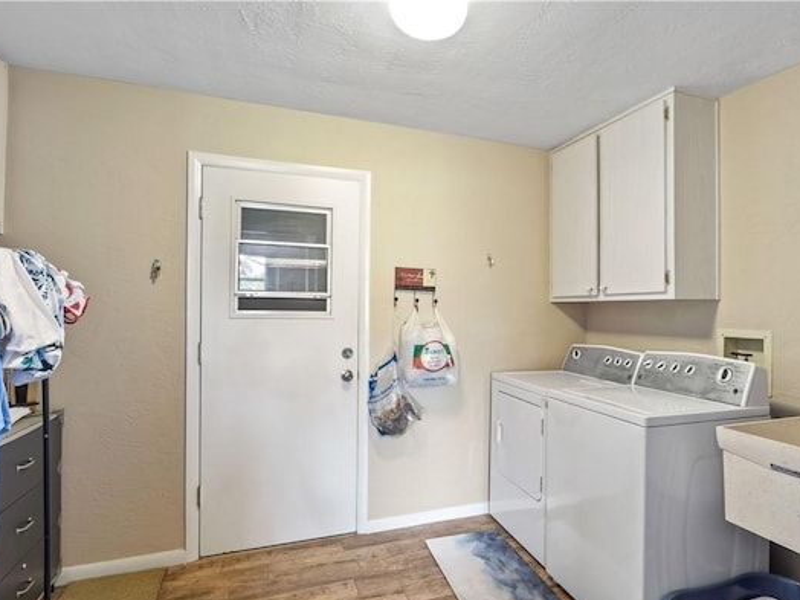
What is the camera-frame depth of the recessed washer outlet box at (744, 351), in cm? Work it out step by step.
Edges: (770, 331), (770, 396)
True span across the line of sight ≈ 29.9 cm
Apparent span = 396 - 331 = 65 px
Focal length ≈ 470 px
Distance from the camera = focal length × true span / apparent span = 470 × 29.9 / 65 = 216.2 cm
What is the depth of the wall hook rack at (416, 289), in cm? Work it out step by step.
Edges: (393, 286), (437, 286)
True span across the line of sight ≈ 25.8 cm
Apparent span = 437 - 393 = 44 px
Distance from the camera = focal length × true span / apparent span = 470 × 25.8 / 44 = 275.6 cm
